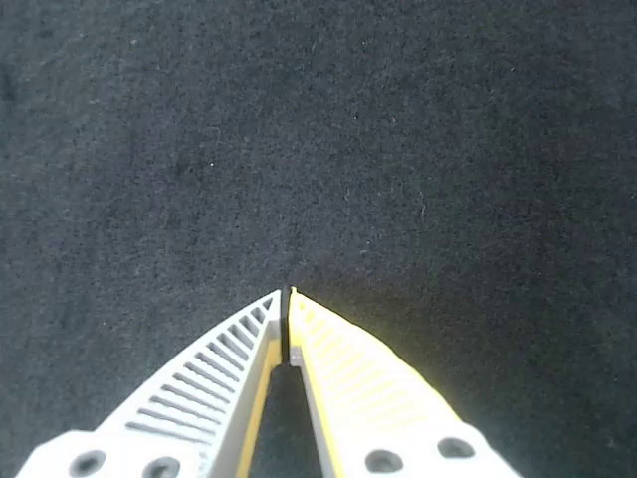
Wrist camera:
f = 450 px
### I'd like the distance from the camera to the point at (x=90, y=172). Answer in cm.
around 14.8 centimetres

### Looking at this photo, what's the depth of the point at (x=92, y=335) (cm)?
around 14.0 centimetres

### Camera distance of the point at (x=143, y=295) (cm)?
around 14.2 centimetres

